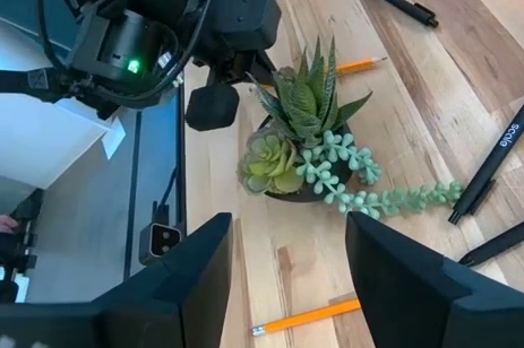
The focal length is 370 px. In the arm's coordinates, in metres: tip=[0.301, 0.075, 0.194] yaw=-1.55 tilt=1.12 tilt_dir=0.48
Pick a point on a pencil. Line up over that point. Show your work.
Pencil: pixel (349, 305)
Spot straight below the gripper: (487, 321)
Error right in the picture ≈ -0.096 m
Error up in the picture ≈ 0.022 m
Picture right, in the arm's axes = (cos(yaw), sin(yaw)) = (cos(-1.55), sin(-1.55)) = (0.021, -1.000)
Picture up, in the arm's axes = (-sin(yaw), cos(yaw)) = (1.000, 0.021)
Move = error right * picture right + error up * picture up = -0.096 * (0.021, -1.000) + 0.022 * (1.000, 0.021) = (0.020, 0.096) m
Target = tip + move = (0.301, 0.075) + (0.020, 0.096) = (0.321, 0.171) m
Distance to move = sqrt(0.020^2 + 0.096^2) = 0.098 m
Lined up already (within 0.02 m)? 0.098 >= 0.02, so no
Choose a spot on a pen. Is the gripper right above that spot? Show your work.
Pen: pixel (470, 201)
Spot straight below the gripper: (487, 321)
Error right in the picture ≈ 0.015 m, ignoring height (the point only appears left of the landing spot because of the viewpoint)
Error up in the picture ≈ 0.077 m
Picture right, in the arm's axes = (cos(yaw), sin(yaw)) = (cos(-1.55), sin(-1.55)) = (0.021, -1.000)
Picture up, in the arm's axes = (-sin(yaw), cos(yaw)) = (1.000, 0.021)
Move = error right * picture right + error up * picture up = 0.015 * (0.021, -1.000) + 0.077 * (1.000, 0.021) = (0.077, -0.013) m
Target = tip + move = (0.301, 0.075) + (0.077, -0.013) = (0.378, 0.062) m
Distance to move = sqrt(0.077^2 + (-0.013)^2) = 0.078 m
Lined up (within 0.02 m)? 0.078 >= 0.02, so no
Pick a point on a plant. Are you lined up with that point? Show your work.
Plant: pixel (266, 171)
Spot straight below the gripper: (487, 321)
Error right in the picture ≈ -0.114 m
Error up in the picture ≈ 0.121 m
Picture right, in the arm's axes = (cos(yaw), sin(yaw)) = (cos(-1.55), sin(-1.55)) = (0.021, -1.000)
Picture up, in the arm's axes = (-sin(yaw), cos(yaw)) = (1.000, 0.021)
Move = error right * picture right + error up * picture up = -0.114 * (0.021, -1.000) + 0.121 * (1.000, 0.021) = (0.119, 0.117) m
Target = tip + move = (0.301, 0.075) + (0.119, 0.117) = (0.420, 0.192) m
Distance to move = sqrt(0.119^2 + 0.117^2) = 0.167 m
Lined up (within 0.02 m)? 0.167 >= 0.02, so no
